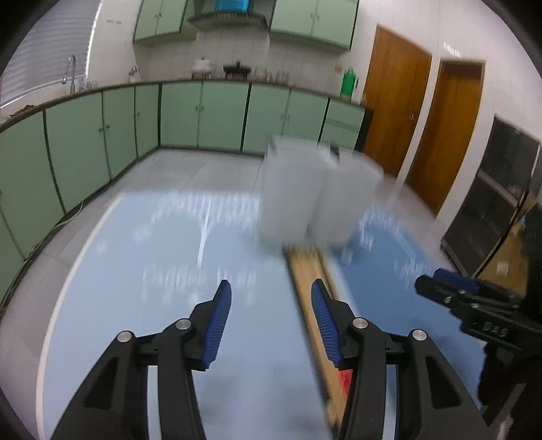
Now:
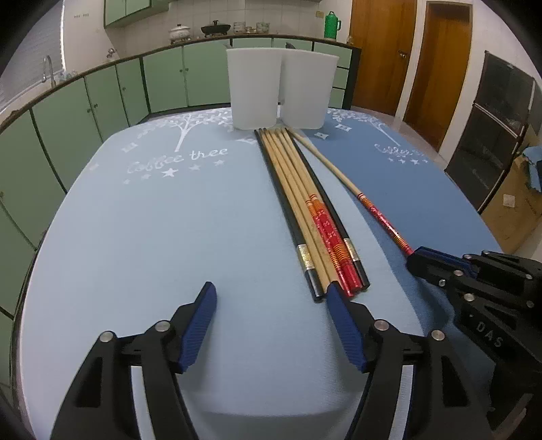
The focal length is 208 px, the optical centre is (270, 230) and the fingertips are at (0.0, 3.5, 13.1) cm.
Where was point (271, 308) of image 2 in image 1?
out of view
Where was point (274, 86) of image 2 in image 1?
[311, 202]
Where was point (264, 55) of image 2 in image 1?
[310, 169]
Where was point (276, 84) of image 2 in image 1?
[313, 199]
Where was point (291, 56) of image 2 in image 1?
[333, 172]
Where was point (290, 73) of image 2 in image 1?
[330, 190]
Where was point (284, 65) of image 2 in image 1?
[325, 182]
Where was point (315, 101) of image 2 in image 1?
[348, 219]
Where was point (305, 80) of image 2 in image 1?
[343, 199]
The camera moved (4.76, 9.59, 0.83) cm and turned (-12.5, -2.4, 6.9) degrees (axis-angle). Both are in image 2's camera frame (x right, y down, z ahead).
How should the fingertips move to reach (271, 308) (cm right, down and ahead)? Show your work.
Match in image 1: out of view, so can't triangulate
Estimated depth ≈ 11.7 cm
Right of the camera ≈ 0.1 cm
Down from the camera ≈ 4.6 cm
Offset = (right, down, depth) - fingertips = (0.1, 4.6, 11.7) - (0.0, 3.5, 13.1) = (0.1, 1.1, -1.4) cm
Would the fingertips close on that exact spot? yes
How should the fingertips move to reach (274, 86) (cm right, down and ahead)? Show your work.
Match in image 1: (311, 202)
Lens distortion: too large to triangulate
Estimated depth ≈ 22.8 cm
Right of the camera ≈ 0.5 cm
Down from the camera ≈ -19.0 cm
Offset = (right, down, depth) - fingertips = (0.5, -19.0, 22.8) - (0.0, 3.5, 13.1) = (0.5, -22.5, 9.7) cm
Would the fingertips close on that exact spot? no
